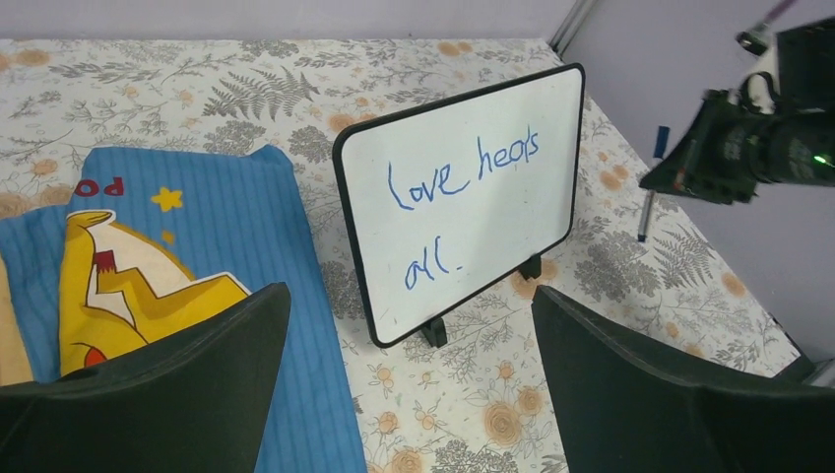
Operator: What's the sideways correction so the jaws line up with the whiteboard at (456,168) (cm)? Round it. Digits only. Positive means right.
Robot: 3
Operator: How far must you still advance to be level with the whiteboard (cm)? Round it. Digits only.
Robot: 21
